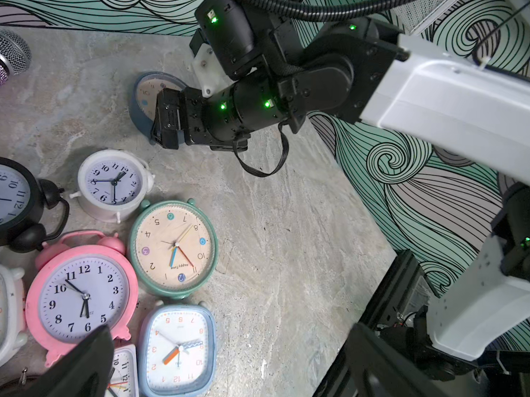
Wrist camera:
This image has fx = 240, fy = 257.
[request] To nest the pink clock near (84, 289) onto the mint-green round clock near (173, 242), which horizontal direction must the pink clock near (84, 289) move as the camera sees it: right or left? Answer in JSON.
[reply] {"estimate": "right"}
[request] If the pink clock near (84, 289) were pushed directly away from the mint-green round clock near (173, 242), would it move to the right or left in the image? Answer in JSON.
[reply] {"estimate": "left"}
